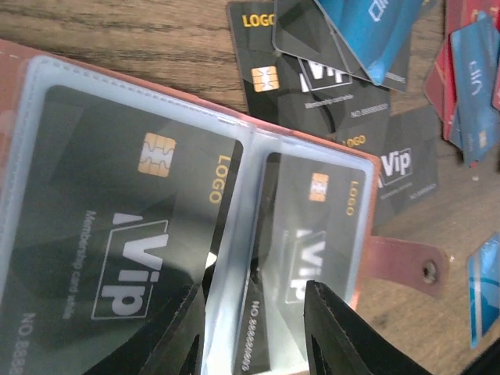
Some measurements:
**Question:** Reading the photo right to left like a line of Arabic text, do you come to the blue card near [373, 27] before or after the photo's centre?
a: after
b: before
**Answer:** b

**Question:** Asked to hand over the right-hand one of the two as seen in the picture, which would you give, the blue card near [373, 27] or the black VIP card near [117, 226]?
a: the black VIP card
b: the blue card
**Answer:** b

**Question:** Sliding a ruler held flat across the picture from its bottom edge upward, which of the black VIP card near [117, 226] or the blue card near [373, 27] does the ruler reach first?
a: the blue card
b: the black VIP card
**Answer:** b

**Question:** A graduated filter darkens the photo progressively toward its bottom edge. Which of the blue card near [373, 27] or the black VIP card near [117, 226] gets darkened more?
a: the blue card
b: the black VIP card
**Answer:** b

**Question:** A gripper starting at the camera moves straight at a fixed speed. Which of the black VIP card near [117, 226] or the blue card near [373, 27] takes more time to reach?
a: the black VIP card
b: the blue card
**Answer:** b

